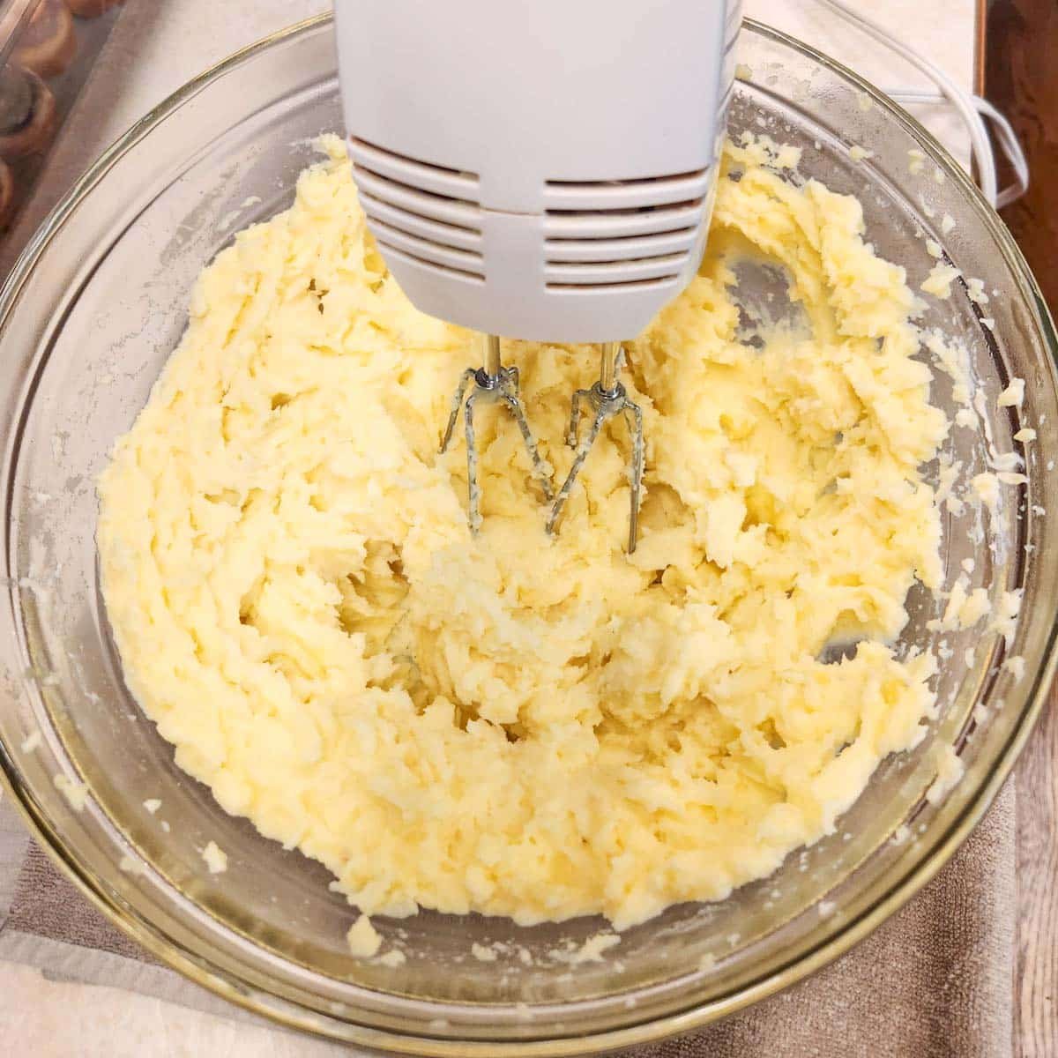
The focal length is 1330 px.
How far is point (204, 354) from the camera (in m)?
0.36
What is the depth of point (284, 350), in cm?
36.1
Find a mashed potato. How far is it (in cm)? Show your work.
Position in the image: (511, 622)
Edge pixels: (105, 591), (936, 552)
Size in the image = √((936 - 105)² + (591 - 552)²) = 832 px
Real size ≈ 21.3 cm
Distance = focal length × real size / size in the image = 1330 × 21.3 / 832 = 34.0 cm
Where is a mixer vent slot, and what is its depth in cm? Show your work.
Position in the image: (624, 192)
Edge pixels: (544, 199), (707, 186)
Size in the image = √((707 - 544)² + (199 - 186)²) = 164 px
Real size ≈ 3.0 cm
Distance = focal length × real size / size in the image = 1330 × 3.0 / 164 = 24.3 cm
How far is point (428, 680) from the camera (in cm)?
34.4
